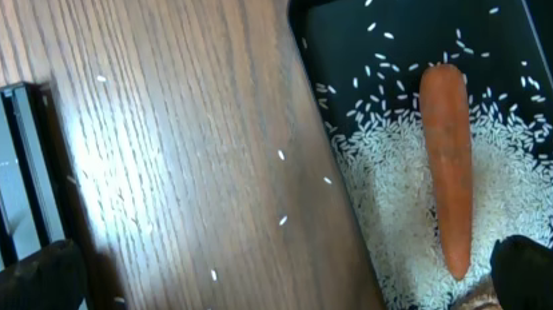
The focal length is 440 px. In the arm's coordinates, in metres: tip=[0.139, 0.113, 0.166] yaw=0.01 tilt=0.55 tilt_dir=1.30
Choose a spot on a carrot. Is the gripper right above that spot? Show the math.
Carrot: at (446, 167)
Spot straight below the gripper: (240, 181)
Gap right in the picture ~ 0.121 m
Gap up in the picture ~ 0.010 m
Picture right, in the arm's axes = (cos(yaw), sin(yaw)) = (cos(0.01), sin(0.01)) = (1.000, 0.010)
Picture up, in the arm's axes = (-sin(yaw), cos(yaw)) = (-0.010, 1.000)
Move = gap right * picture right + gap up * picture up = 0.121 * (1.000, 0.010) + 0.010 * (-0.010, 1.000) = (0.121, 0.011) m
New position = tip + move = (0.139, 0.113) + (0.121, 0.011) = (0.260, 0.124) m
Distance to move = sqrt(0.121**2 + 0.011**2) = 0.121 m
Lined up (within 0.02 m)? 0.121 >= 0.02, so no
